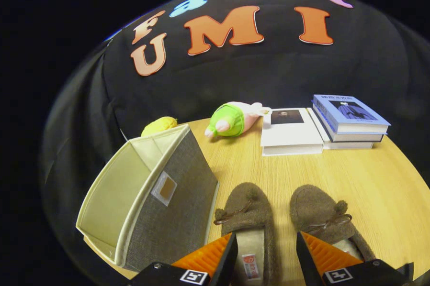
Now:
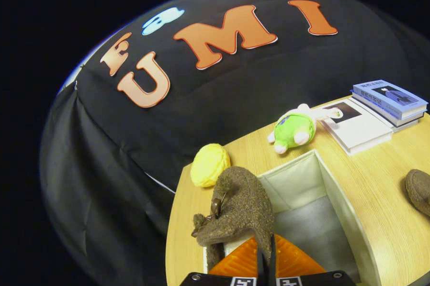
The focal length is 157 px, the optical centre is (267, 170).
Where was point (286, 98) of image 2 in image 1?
[252, 95]
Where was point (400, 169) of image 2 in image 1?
[307, 182]
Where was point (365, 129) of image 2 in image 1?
[293, 135]
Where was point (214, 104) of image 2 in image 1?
[191, 86]
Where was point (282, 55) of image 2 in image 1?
[262, 55]
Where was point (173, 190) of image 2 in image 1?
hidden
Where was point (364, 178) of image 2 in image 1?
[258, 178]
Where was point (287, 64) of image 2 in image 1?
[264, 65]
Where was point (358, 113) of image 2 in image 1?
[302, 120]
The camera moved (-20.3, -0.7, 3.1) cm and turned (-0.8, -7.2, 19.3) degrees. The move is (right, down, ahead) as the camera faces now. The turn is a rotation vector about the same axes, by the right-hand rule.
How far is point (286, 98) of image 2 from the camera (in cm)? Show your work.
Match in image 1: (252, 95)
Lens distortion: too large to triangulate
Depth by eye ≈ 63.3 cm
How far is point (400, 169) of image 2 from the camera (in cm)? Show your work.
Match in image 1: (307, 182)
Lens distortion: too large to triangulate
Depth by eye ≈ 28.9 cm
